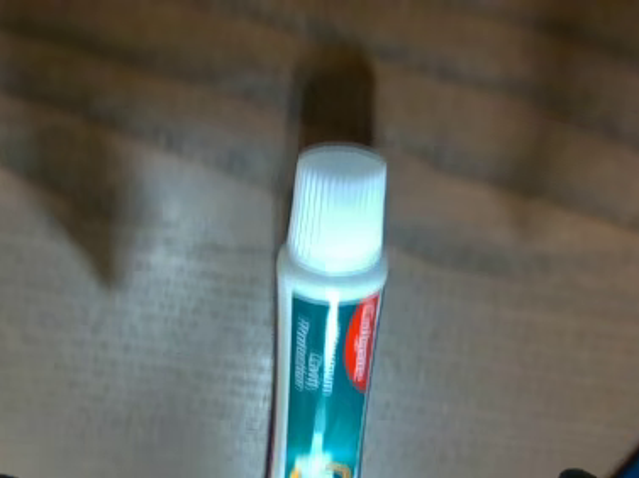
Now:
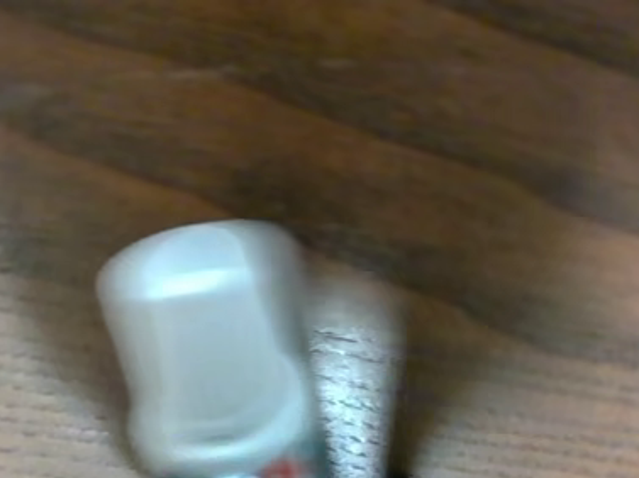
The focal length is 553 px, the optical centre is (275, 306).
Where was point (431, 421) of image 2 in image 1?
hidden
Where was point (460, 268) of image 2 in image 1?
hidden
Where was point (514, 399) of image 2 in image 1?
[418, 299]
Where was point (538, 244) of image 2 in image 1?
[420, 192]
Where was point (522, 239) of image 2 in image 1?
[410, 189]
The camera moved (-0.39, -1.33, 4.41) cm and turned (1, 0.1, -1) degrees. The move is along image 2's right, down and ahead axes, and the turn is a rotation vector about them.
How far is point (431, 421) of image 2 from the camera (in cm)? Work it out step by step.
Match in image 1: hidden, so can't triangulate
Depth by eye ~ 8.8 cm
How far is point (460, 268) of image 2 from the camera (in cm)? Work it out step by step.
Match in image 1: hidden, so can't triangulate
Depth by eye ~ 7.4 cm
